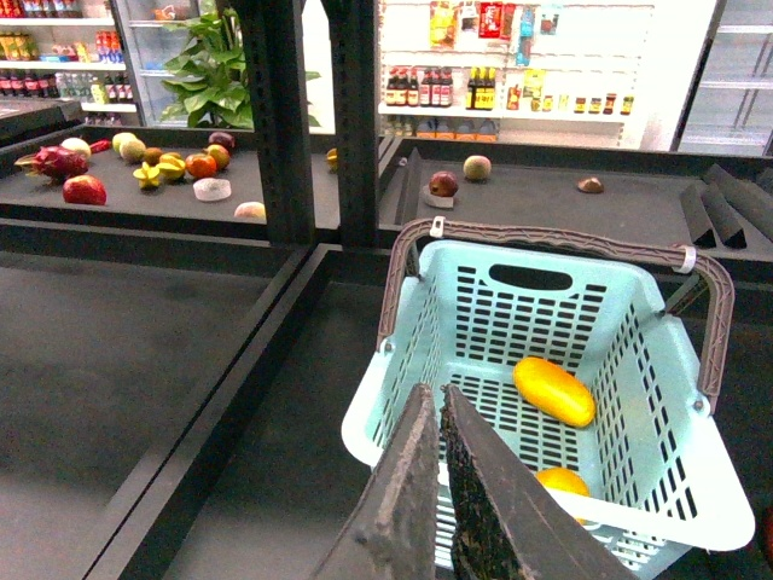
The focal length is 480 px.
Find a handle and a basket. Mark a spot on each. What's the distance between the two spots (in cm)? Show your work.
Handle: at (718, 280), depth ≈ 39.3 cm
Basket: at (484, 307), depth ≈ 67.2 cm
Offset across the image ≈ 13.9 cm
Depth offset = 67.2 − 39.3 = 27.9 cm
Straight-line distance = √(offset across the image² + depth offset²) = √(13.9² + 27.9²) = 31.2 cm
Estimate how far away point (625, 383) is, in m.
0.546
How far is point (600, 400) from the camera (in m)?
0.611
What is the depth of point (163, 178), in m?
1.459
